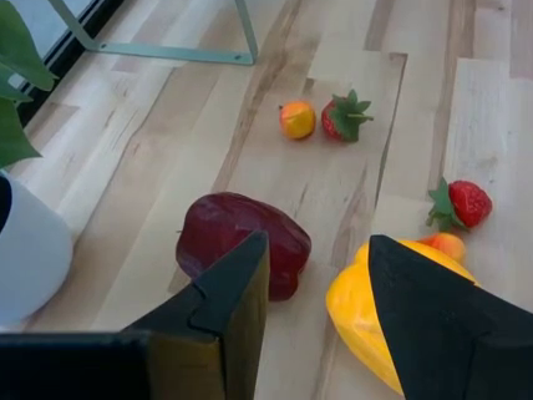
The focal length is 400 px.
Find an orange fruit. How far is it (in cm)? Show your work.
Location: (297, 119)
Edge pixels: (298, 101), (298, 138)
Apparent size = 138 − 101 = 37 px
Physical size ≈ 3.0 cm
Distance from the camera = focal length × physical size / apparent size = 400 × 3.0 / 37 = 32.4 cm
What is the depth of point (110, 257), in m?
0.311
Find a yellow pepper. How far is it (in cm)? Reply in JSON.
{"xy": [349, 295], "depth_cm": 20.9}
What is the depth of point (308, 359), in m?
0.249
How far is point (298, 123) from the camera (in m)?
0.327
